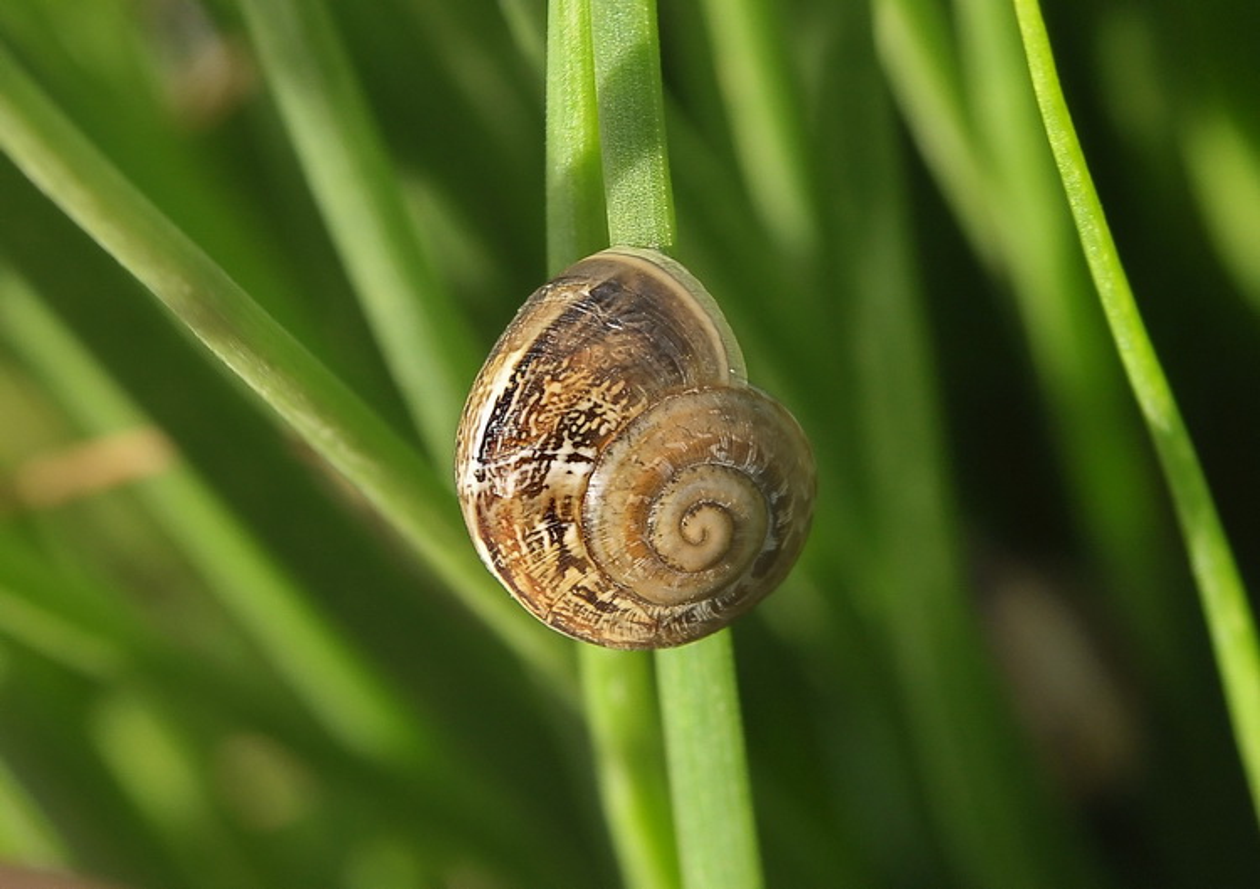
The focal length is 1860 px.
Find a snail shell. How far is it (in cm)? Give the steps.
Location: (630, 459)
Endpoints: (570, 268), (687, 641)
Size in pixels = √((687 - 570)² + (641 - 268)²) = 391 px
Physical size ≈ 1.5 cm
Distance from the camera = focal length × physical size / size in pixels = 1860 × 1.5 / 391 = 7.1 cm
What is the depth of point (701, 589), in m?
0.069
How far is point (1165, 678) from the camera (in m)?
0.088
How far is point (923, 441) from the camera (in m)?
0.082
